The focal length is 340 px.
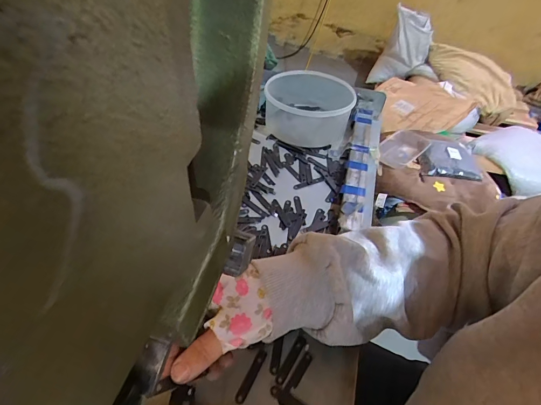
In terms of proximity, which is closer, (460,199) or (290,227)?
(290,227)

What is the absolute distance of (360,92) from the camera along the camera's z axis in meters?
0.640

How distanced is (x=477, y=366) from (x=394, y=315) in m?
0.066

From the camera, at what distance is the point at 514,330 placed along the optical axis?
22.1 centimetres

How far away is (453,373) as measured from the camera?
0.269m

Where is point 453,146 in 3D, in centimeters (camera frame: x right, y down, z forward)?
(55.9, -17.0, 103.9)

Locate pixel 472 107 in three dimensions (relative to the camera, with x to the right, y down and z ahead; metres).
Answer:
(1.083, -0.506, 1.818)

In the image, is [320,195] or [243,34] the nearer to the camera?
[243,34]

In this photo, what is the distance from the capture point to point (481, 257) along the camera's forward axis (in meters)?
0.300

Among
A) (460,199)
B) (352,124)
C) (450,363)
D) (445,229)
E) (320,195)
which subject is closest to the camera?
(450,363)

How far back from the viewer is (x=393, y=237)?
1.021ft

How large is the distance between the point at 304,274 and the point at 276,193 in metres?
0.220

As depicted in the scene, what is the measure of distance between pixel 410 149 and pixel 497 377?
90.8 cm

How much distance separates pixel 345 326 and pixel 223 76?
0.215 metres

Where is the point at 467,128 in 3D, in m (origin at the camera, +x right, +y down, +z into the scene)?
(1.082, -0.407, 1.867)

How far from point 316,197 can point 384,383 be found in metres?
0.276

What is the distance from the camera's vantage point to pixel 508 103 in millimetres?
1931

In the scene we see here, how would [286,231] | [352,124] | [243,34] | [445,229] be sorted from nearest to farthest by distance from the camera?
[243,34] → [445,229] → [286,231] → [352,124]

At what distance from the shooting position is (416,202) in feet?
3.065

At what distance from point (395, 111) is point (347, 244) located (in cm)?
183.3

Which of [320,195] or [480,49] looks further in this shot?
[480,49]

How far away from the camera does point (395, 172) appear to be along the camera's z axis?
38.82 inches

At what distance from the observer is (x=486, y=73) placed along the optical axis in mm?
1977
